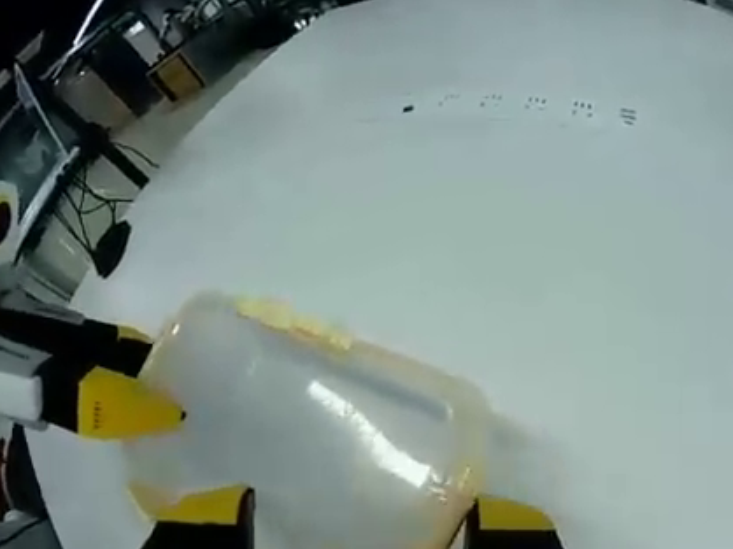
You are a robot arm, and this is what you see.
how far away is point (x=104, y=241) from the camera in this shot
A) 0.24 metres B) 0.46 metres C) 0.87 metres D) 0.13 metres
B)
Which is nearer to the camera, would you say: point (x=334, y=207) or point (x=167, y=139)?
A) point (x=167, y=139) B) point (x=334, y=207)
B)
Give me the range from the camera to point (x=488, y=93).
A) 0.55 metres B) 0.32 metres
B)
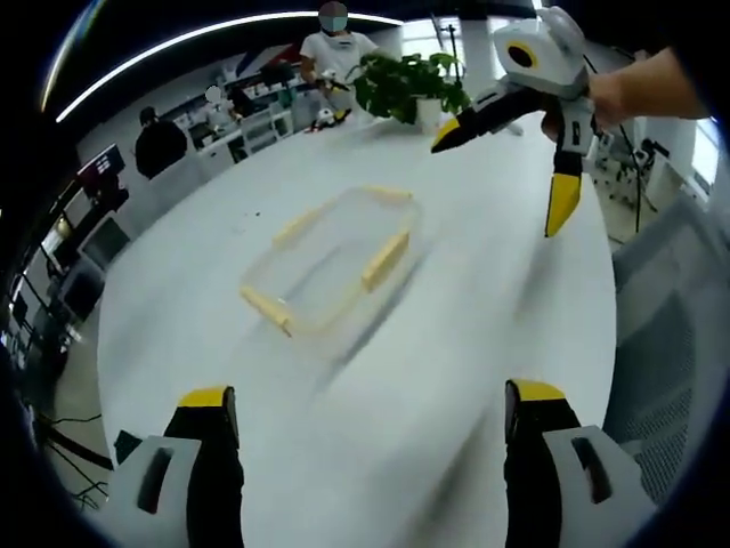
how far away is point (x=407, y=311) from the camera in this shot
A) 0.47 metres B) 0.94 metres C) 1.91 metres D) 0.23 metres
D)
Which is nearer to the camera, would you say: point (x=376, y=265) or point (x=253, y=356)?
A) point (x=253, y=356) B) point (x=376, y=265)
B)
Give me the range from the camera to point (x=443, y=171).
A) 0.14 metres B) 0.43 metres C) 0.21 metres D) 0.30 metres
B)
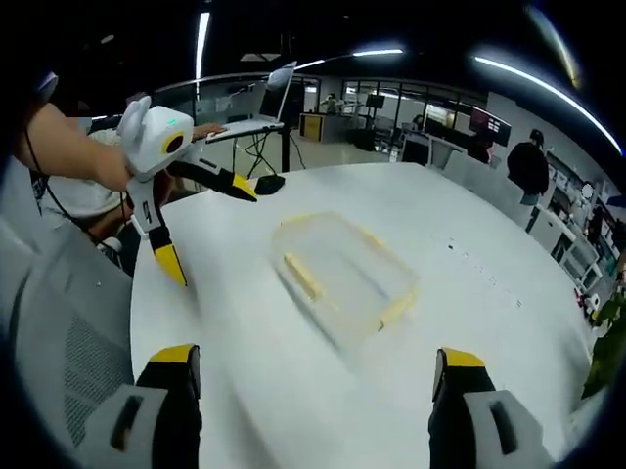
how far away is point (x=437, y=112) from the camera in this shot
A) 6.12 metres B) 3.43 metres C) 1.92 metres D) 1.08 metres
B)
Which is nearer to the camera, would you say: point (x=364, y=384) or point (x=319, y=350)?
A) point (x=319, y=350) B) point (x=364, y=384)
B)
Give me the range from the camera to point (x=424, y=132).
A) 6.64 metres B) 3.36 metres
B)
